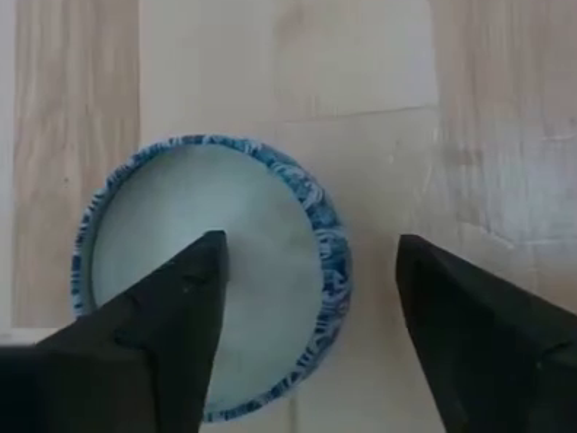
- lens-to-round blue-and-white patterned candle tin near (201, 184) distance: 109 mm
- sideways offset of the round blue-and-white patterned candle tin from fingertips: left by 26 mm
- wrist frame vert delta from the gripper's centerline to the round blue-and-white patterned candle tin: up by 15 mm
